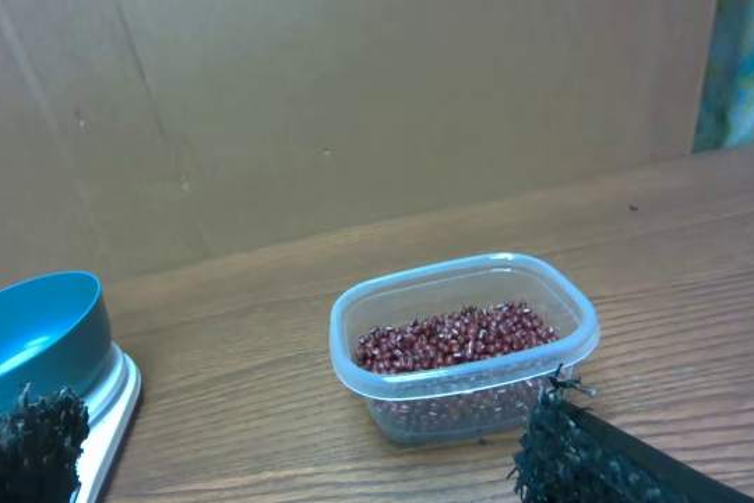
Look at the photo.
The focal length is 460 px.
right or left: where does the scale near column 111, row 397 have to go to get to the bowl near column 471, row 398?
right
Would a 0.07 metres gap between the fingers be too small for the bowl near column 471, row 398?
yep
